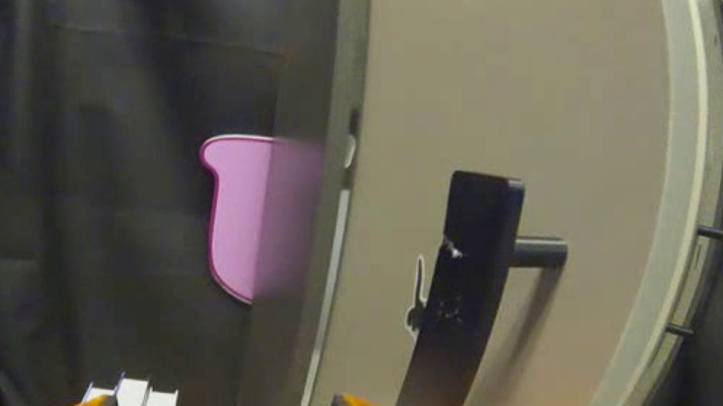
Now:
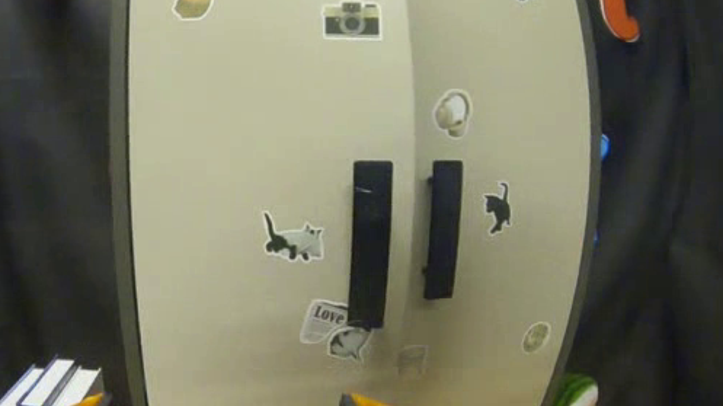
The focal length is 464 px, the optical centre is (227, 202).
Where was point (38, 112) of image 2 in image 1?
[119, 74]
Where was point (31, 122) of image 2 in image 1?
[108, 85]
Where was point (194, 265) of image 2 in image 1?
hidden
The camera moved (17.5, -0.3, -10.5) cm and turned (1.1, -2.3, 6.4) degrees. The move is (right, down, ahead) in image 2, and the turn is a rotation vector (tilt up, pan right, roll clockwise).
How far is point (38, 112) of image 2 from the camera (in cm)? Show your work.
In image 1: (119, 74)
Lens distortion: too large to triangulate
Depth ≈ 74.2 cm
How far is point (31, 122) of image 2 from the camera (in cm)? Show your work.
In image 1: (108, 85)
Lens distortion: too large to triangulate
Depth ≈ 74.3 cm
